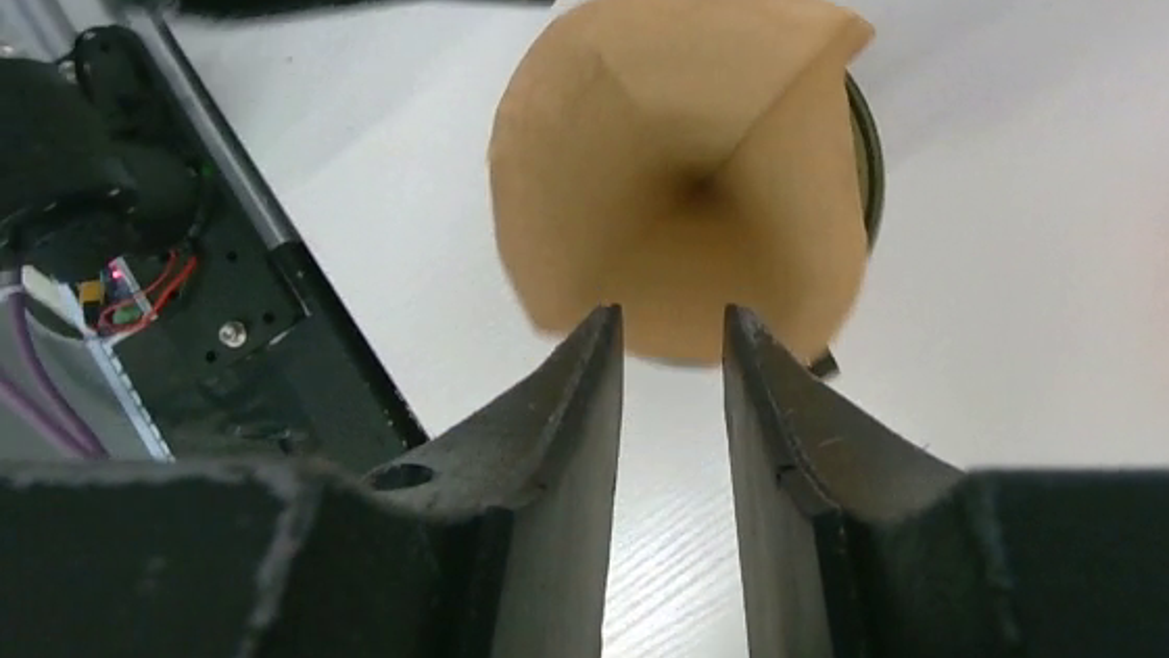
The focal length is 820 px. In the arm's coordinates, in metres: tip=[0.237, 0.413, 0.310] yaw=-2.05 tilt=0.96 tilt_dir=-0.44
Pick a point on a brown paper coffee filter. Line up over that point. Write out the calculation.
Brown paper coffee filter: pixel (675, 170)
Where the gripper would land: (694, 307)
Error right in the image ≈ -0.009 m
Error up in the image ≈ 0.045 m
Image right, in the arm's axes = (cos(yaw), sin(yaw)) = (cos(-2.05), sin(-2.05)) = (-0.461, -0.887)
Image up, in the arm's axes = (-sin(yaw), cos(yaw)) = (0.887, -0.461)
Move = error right * image right + error up * image up = -0.009 * (-0.461, -0.887) + 0.045 * (0.887, -0.461) = (0.044, -0.013) m
Target = tip + move = (0.237, 0.413) + (0.044, -0.013) = (0.281, 0.400) m
Length of the move = sqrt(0.044^2 + (-0.013)^2) = 0.046 m
Lined up before moving (within 0.02 m)? 0.046 >= 0.02, so no
